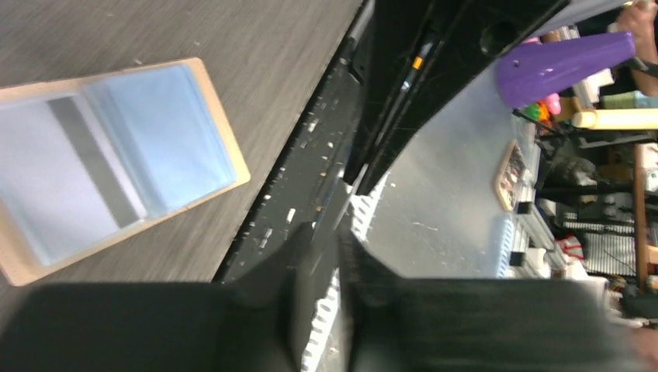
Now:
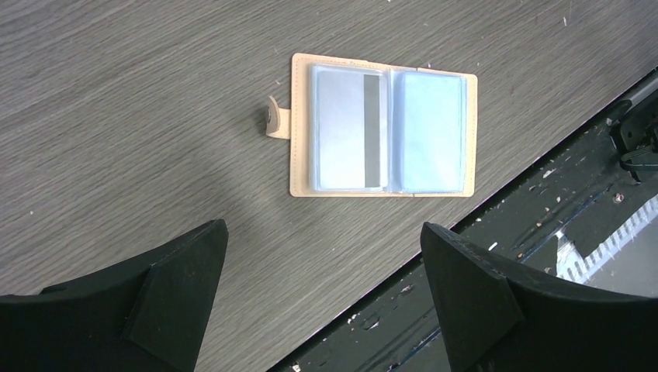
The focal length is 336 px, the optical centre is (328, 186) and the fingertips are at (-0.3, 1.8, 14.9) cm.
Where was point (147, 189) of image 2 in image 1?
out of view
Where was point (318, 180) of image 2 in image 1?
[47, 250]
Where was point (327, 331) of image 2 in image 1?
out of view
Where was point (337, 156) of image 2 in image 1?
[61, 210]
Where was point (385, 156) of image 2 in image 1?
[127, 181]
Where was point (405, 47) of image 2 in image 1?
[96, 50]
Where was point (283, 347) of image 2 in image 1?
out of view
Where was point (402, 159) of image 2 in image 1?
[150, 176]
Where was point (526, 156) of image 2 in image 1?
[287, 119]
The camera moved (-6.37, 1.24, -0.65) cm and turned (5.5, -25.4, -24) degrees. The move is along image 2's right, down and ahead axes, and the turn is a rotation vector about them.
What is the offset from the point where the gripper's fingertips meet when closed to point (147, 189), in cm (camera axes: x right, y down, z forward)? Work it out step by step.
Match in image 1: out of view, so can't triangulate
Depth ≈ 21.8 cm
Right of the camera ≈ -11.9 cm
Down from the camera ≈ 0.2 cm
Offset = (right, down, depth) - fingertips = (-11.9, 0.2, 21.8) - (-0.3, 1.8, 14.9) = (-11.6, -1.6, 6.9) cm
Is that point where the fingertips would close? no
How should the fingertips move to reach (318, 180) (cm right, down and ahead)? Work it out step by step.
Match in image 1: (47, 250)
Lens distortion: small
With the camera's turn undone = (47, 250) rotated by (-5.5, 25.4, 24) degrees = (230, 197)
Parallax in x = 230 - 318 = -88 px
Pixels from centre = 230 - 328 = -98 px
Depth = (focal length · move right - pixels from centre · move ahead) / parallax = (336 · (-6.37) - (-98) · (-0.65)) / (-88) = (-2140.32 - 63.7) / (-88) = -2204.02 / (-88) = 25.0 cm
Right of the camera = (x - centre x) · depth / focal length = (318 - 328) · 25.0 / 336 = -0.7 cm
Down from the camera = (y - centre y) · depth / focal length = (180 - 186) · 25.0 / 336 = -0.4 cm
Offset = (right, down, depth) - fingertips = (-0.7, -0.4, 25.0) - (-0.3, 1.8, 14.9) = (-0.4, -2.2, 10.1) cm
Is that point where the fingertips would close? no
